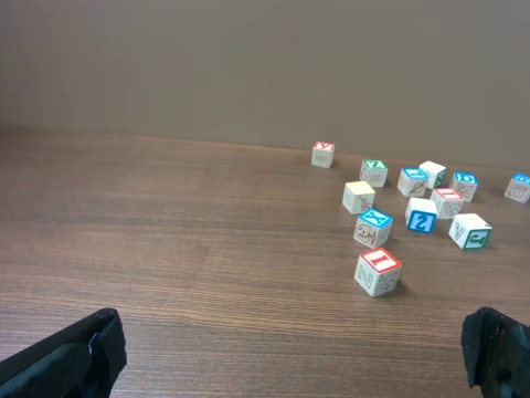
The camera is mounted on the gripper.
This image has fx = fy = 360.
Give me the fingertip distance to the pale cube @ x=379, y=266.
24.8cm.
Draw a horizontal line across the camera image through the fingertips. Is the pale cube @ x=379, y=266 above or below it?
Above.
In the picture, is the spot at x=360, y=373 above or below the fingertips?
Below.
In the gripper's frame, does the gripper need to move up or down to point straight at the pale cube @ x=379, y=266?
Down.
